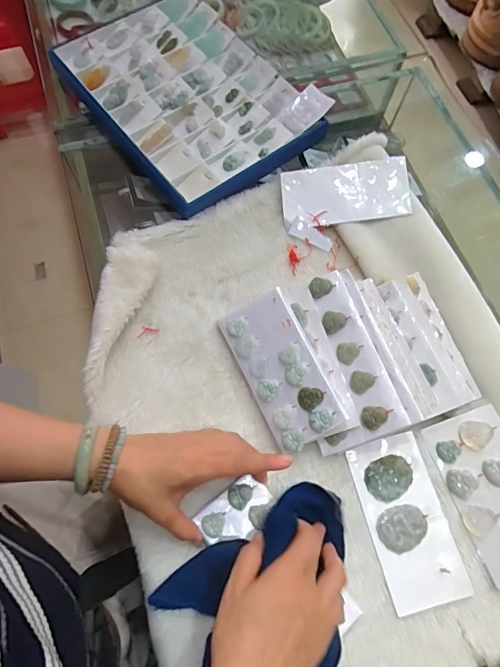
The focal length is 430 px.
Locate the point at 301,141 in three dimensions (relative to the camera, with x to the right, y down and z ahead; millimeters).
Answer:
(68, -257, 566)

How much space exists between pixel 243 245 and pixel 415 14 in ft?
6.480

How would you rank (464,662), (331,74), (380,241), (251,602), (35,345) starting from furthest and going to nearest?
(35,345), (331,74), (380,241), (464,662), (251,602)

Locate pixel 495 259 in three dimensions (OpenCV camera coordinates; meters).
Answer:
(0.381, -0.115, 0.673)

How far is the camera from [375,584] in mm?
414

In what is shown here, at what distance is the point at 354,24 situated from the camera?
6.484 feet

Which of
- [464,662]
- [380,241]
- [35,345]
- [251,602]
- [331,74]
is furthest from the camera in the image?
[35,345]

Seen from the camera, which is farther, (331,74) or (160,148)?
(331,74)

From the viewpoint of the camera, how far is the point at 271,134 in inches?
22.06

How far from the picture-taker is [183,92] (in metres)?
0.574

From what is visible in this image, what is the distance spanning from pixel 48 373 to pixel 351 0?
1.977 m

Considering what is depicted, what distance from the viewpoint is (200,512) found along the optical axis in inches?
16.56

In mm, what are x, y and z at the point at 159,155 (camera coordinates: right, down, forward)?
(-119, -235, 554)

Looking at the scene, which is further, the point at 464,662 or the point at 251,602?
the point at 464,662

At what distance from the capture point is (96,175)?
724 millimetres

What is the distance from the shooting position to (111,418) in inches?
17.41

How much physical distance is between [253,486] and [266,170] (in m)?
0.386

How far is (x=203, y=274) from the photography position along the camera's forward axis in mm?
505

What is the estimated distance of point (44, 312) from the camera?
134.9 centimetres

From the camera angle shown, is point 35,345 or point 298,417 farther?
point 35,345

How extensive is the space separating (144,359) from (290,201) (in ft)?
0.865

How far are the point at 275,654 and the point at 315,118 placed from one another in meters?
0.569

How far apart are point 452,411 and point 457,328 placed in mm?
94
